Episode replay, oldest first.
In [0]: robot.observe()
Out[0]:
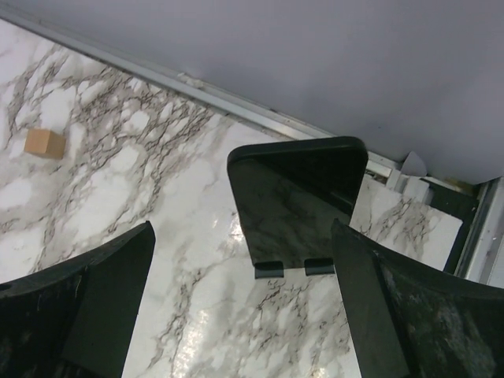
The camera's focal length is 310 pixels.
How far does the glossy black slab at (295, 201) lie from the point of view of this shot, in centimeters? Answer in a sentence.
The glossy black slab at (295, 201) appears at a camera distance of 18 centimetres.
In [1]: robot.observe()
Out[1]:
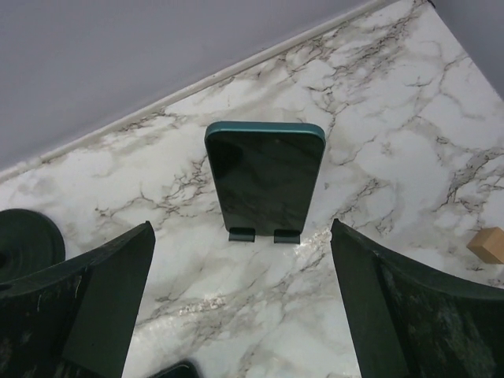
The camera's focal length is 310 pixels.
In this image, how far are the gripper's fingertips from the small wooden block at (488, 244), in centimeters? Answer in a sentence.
The gap between the jaw tips and the small wooden block at (488, 244) is about 27 centimetres.
